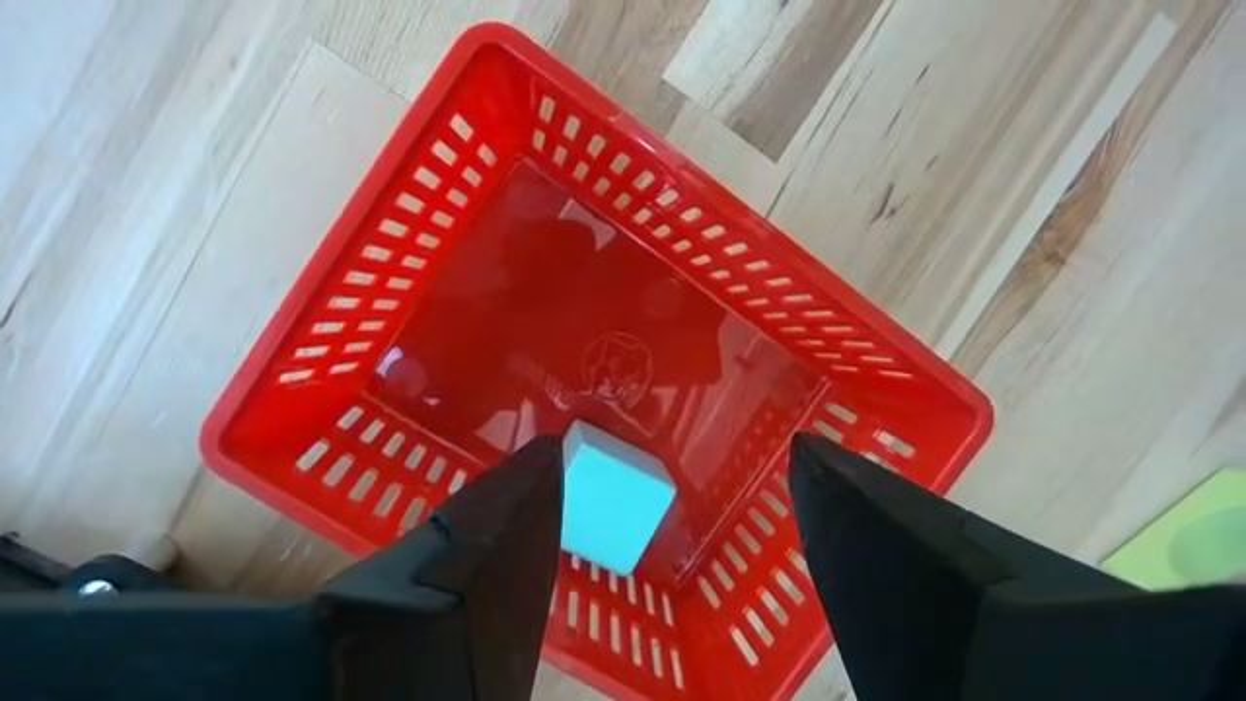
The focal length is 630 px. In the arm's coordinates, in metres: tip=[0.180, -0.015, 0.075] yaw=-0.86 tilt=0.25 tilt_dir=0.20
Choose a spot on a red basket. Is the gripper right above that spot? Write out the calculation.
Red basket: pixel (333, 341)
Going straight down, the gripper lands at: (625, 378)
Error right in the picture ≈ -0.076 m
Error up in the picture ≈ 0.017 m
Picture right, in the arm's axes = (cos(yaw), sin(yaw)) = (cos(-0.86), sin(-0.86)) = (0.652, -0.758)
Picture up, in the arm's axes = (-sin(yaw), cos(yaw)) = (0.758, 0.652)
Move = error right × picture right + error up × picture up = -0.076 × (0.652, -0.758) + 0.017 × (0.758, 0.652) = (-0.037, 0.069) m
Target = tip + move = (0.180, -0.015) + (-0.037, 0.069) = (0.143, 0.054) m
Length of the move = √((-0.037)² + 0.069²) = 0.078 m
Lined up (within 0.02 m)? 0.078 ≥ 0.02, so no
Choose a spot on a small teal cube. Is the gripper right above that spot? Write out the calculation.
Small teal cube: pixel (614, 499)
Going straight down, the gripper lands at: (625, 378)
Error right in the picture ≈ -0.007 m
Error up in the picture ≈ -0.030 m
Picture right, in the arm's axes = (cos(yaw), sin(yaw)) = (cos(-0.86), sin(-0.86)) = (0.652, -0.758)
Picture up, in the arm's axes = (-sin(yaw), cos(yaw)) = (0.758, 0.652)
Move = error right × picture right + error up × picture up = -0.007 × (0.652, -0.758) + (-0.030) × (0.758, 0.652) = (-0.027, -0.014) m
Target = tip + move = (0.180, -0.015) + (-0.027, -0.014) = (0.153, -0.029) m
Length of the move = √((-0.027)² + (-0.014)²) = 0.030 m
Lined up (within 0.02 m)? 0.030 ≥ 0.02, so no
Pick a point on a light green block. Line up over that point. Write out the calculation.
Light green block: pixel (1190, 530)
Going straight down, the gripper lands at: (625, 378)
Error right in the picture ≈ 0.220 m
Error up in the picture ≈ -0.067 m
Picture right, in the arm's axes = (cos(yaw), sin(yaw)) = (cos(-0.86), sin(-0.86)) = (0.652, -0.758)
Picture up, in the arm's axes = (-sin(yaw), cos(yaw)) = (0.758, 0.652)
Move = error right × picture right + error up × picture up = 0.220 × (0.652, -0.758) + (-0.067) × (0.758, 0.652) = (0.093, -0.210) m
Target = tip + move = (0.180, -0.015) + (0.093, -0.210) = (0.273, -0.225) m
Length of the move = √(0.093² + (-0.210)²) = 0.230 m
Lined up before the move (within 0.02 m)? 0.230 ≥ 0.02, so no
